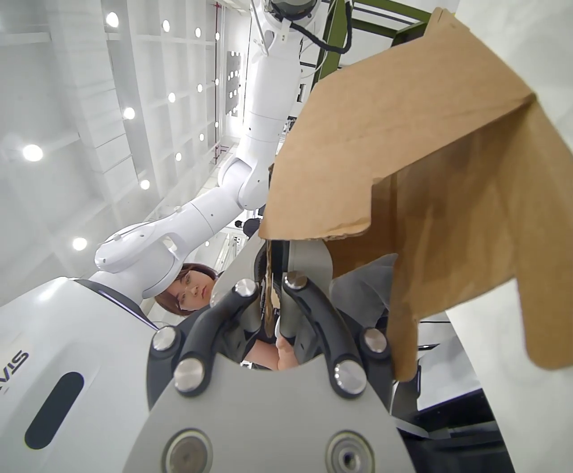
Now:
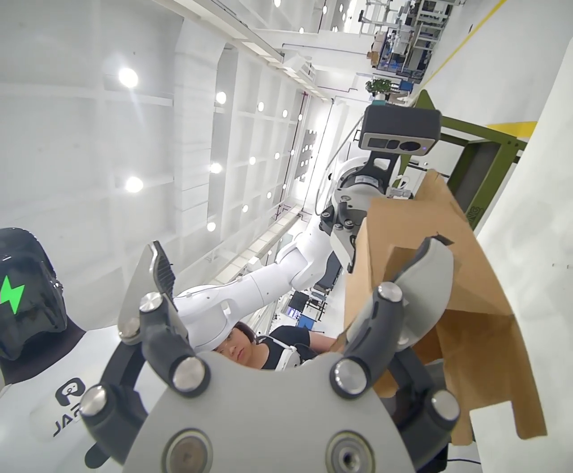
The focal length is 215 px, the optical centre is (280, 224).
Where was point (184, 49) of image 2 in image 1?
out of view
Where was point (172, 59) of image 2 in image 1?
out of view
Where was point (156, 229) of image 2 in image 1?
[80, 200]
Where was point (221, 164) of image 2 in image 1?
[134, 107]
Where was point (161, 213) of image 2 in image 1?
[78, 180]
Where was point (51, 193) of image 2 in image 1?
out of view
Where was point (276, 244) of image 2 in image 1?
hidden
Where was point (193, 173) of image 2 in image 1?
[101, 124]
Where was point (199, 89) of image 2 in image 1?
[81, 12]
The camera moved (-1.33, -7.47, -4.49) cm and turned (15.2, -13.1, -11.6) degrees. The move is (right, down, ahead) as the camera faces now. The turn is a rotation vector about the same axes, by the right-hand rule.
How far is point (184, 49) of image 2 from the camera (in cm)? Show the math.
Match in image 1: out of view, so can't triangulate
Depth by eye ≈ 345.8 cm
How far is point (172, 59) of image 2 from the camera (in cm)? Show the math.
Match in image 1: out of view, so can't triangulate
Depth by eye ≈ 354.3 cm
